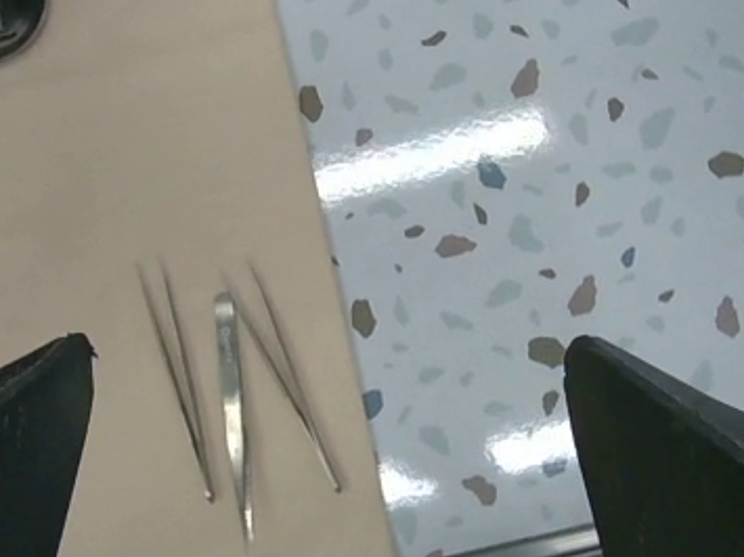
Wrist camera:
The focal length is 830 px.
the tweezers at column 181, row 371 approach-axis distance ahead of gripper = 6in.
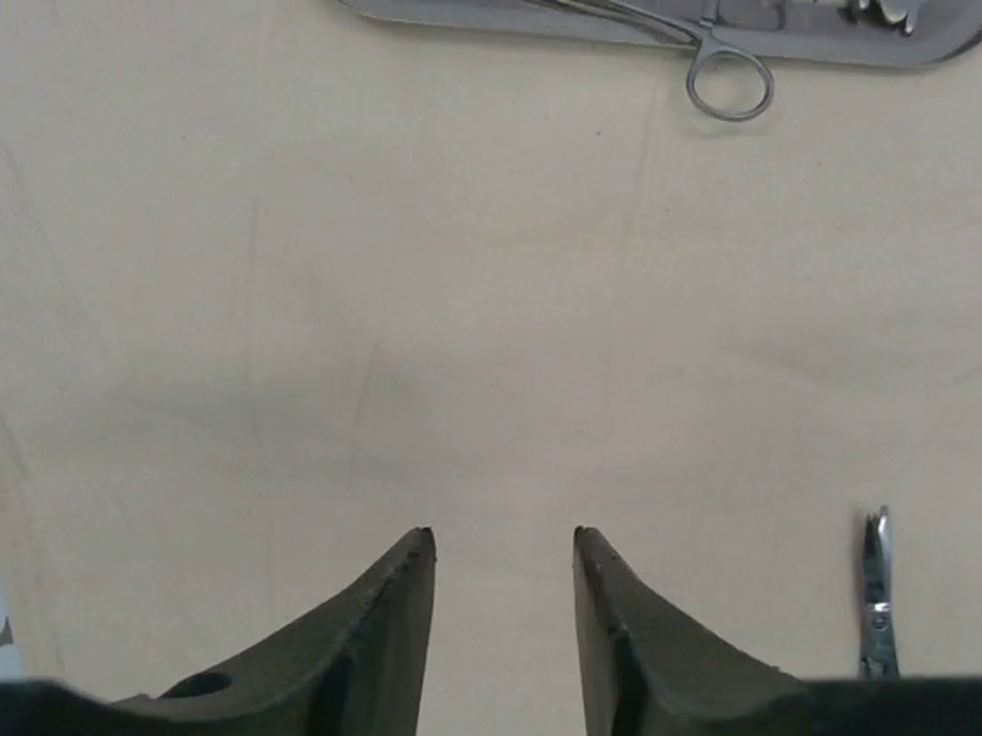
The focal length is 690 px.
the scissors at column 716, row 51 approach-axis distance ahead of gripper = 7in.
